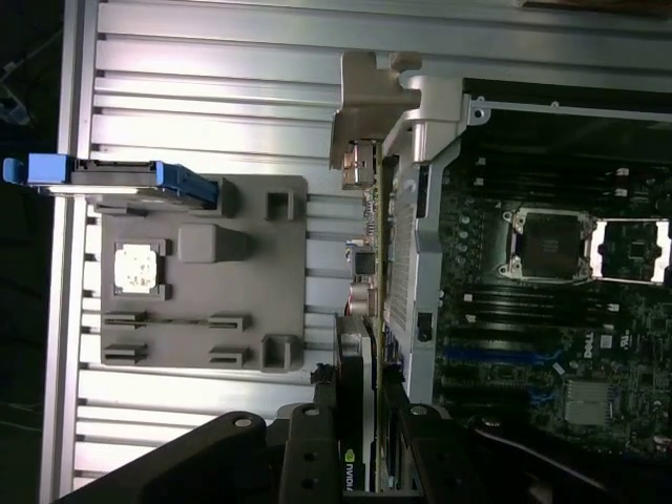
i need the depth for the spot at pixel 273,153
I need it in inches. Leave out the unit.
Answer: 17.4
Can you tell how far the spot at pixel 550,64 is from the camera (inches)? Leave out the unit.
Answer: 17.2
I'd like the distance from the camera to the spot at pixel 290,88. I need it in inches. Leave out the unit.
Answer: 17.4
